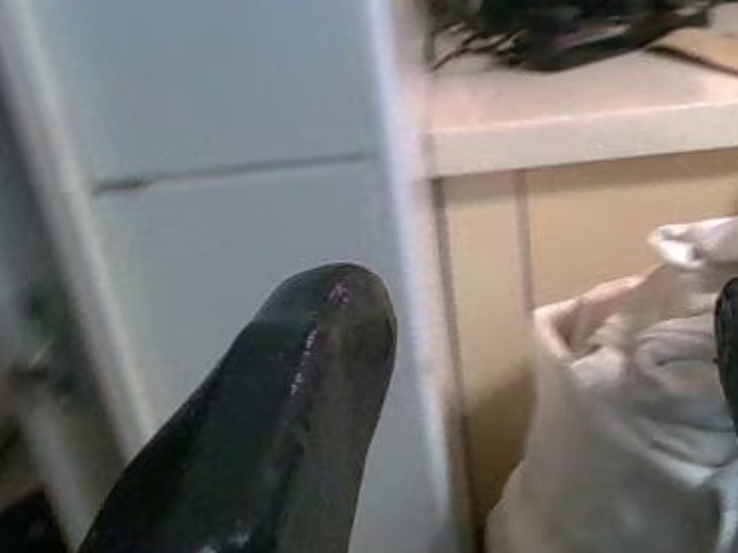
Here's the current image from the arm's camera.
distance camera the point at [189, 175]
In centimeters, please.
39 centimeters

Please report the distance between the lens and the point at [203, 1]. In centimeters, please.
35 centimeters

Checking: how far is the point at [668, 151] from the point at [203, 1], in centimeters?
42 centimeters

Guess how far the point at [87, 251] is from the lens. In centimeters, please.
40 centimeters

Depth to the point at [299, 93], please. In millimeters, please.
370 millimeters

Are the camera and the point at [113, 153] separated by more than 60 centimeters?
no

